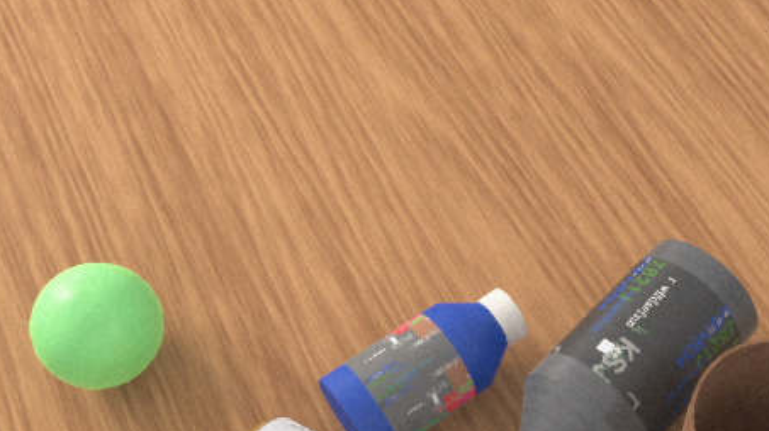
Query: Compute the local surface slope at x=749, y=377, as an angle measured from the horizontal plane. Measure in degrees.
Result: ~87 degrees
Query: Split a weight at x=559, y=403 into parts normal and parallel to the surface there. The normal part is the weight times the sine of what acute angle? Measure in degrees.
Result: ~51 degrees
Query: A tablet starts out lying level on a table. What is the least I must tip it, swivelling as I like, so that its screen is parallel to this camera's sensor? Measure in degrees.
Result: ~33 degrees
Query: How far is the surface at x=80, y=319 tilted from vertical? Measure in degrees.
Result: ~68 degrees
